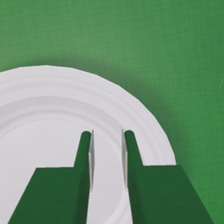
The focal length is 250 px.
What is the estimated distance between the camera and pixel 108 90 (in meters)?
0.208

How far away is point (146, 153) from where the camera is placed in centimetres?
23.1

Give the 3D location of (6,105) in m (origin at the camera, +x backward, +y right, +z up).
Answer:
(-0.213, -0.090, 0.006)

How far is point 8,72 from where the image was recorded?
0.198 meters

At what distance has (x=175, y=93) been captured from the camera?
23.0cm

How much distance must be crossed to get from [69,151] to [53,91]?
0.060 meters

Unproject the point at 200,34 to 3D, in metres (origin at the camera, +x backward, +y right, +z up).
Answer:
(-0.217, 0.075, 0.066)

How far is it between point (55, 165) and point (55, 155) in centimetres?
1.0

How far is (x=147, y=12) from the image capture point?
210 millimetres

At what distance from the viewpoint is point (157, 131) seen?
0.718ft

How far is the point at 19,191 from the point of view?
0.805ft

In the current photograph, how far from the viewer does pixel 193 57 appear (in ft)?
0.729

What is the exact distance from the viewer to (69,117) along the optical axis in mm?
226

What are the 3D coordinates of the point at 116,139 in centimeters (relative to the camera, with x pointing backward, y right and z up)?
(-23.2, 0.4, -2.5)
